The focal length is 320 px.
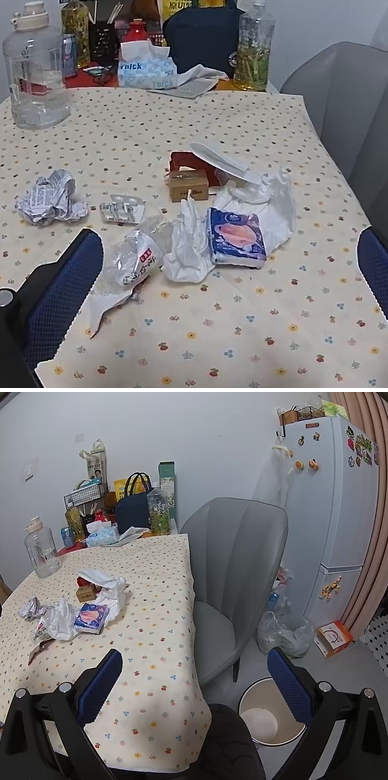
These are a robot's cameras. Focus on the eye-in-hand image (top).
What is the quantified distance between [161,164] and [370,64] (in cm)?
58.4

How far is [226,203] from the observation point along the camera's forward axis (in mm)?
392

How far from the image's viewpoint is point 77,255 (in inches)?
3.94

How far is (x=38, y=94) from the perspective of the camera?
0.51 m

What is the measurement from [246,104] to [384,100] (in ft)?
1.10

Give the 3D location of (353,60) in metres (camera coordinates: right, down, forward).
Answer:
(0.399, -0.325, 0.681)

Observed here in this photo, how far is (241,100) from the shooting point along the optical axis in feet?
2.21

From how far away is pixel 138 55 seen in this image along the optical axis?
26.94 inches

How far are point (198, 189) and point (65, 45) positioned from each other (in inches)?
23.89

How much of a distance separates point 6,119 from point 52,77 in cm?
15.5

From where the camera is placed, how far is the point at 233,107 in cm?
64.5

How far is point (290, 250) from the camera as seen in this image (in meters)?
0.34

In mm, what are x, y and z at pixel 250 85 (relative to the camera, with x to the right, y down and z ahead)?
(138, -264, 740)

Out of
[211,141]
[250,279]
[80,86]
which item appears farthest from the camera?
[80,86]

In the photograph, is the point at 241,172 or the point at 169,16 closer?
the point at 241,172

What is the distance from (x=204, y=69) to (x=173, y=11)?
255 mm

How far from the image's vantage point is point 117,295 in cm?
26.6

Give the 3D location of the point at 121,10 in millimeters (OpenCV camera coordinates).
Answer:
(-247, -566, 876)

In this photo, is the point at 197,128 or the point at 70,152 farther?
the point at 197,128

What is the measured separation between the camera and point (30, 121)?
0.52 metres

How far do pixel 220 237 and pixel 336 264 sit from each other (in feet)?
0.43

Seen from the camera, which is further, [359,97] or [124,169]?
[359,97]

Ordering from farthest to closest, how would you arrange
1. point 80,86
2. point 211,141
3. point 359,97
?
1. point 80,86
2. point 359,97
3. point 211,141
